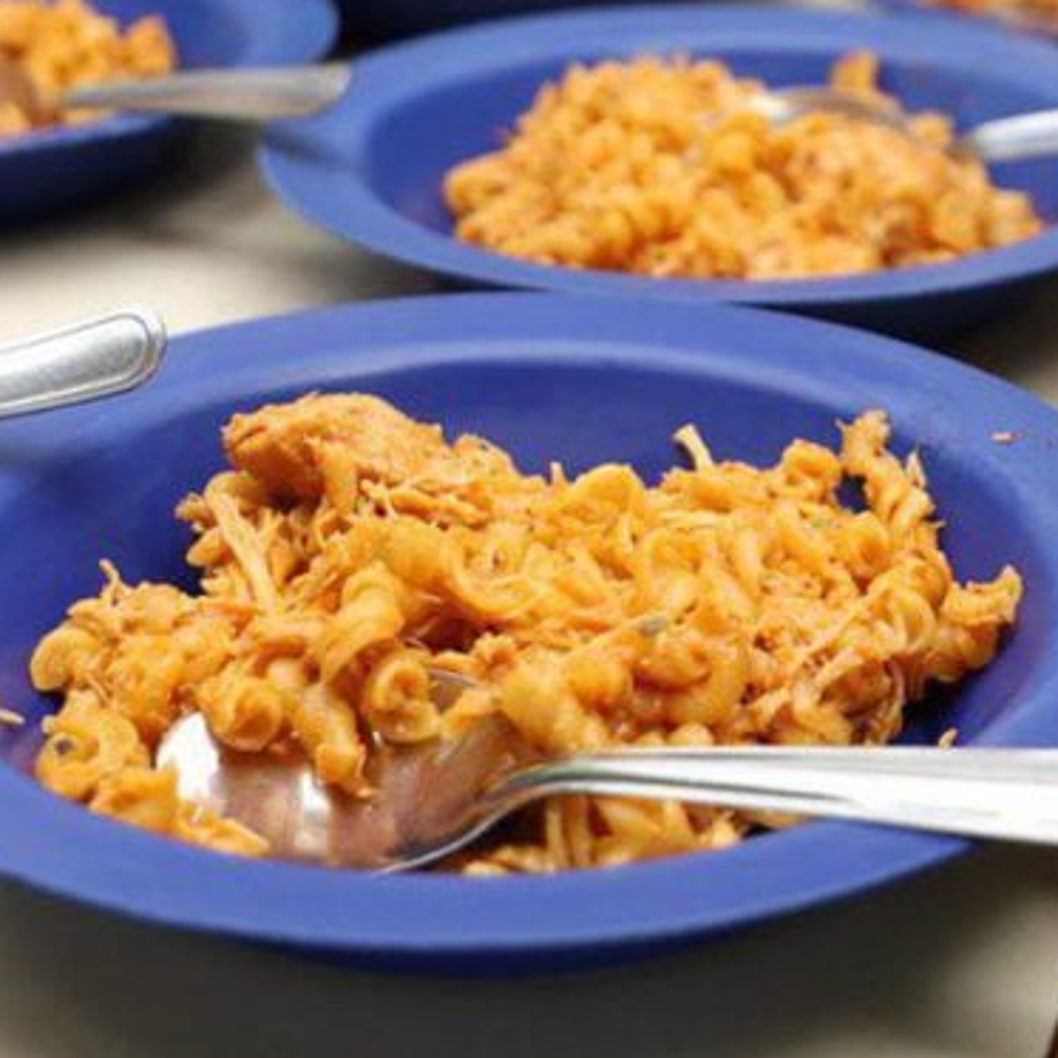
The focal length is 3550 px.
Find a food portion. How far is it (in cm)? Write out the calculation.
Location: (509, 616)
Opposite edges: (32, 659), (1019, 591)
Apparent size = sqrt((1019 - 32)^2 + (659 - 591)^2) = 989 px
Actual size: about 16.3 cm
Depth = focal length * actual size / apparent size = 3550 * 16.3 / 989 = 58.5 cm
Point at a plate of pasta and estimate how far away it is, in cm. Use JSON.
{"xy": [494, 580], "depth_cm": 58.9}
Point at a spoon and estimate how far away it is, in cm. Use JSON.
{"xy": [744, 778], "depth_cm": 53.2}
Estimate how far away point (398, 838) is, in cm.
55.5
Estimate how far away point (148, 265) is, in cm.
78.7
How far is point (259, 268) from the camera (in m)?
0.79
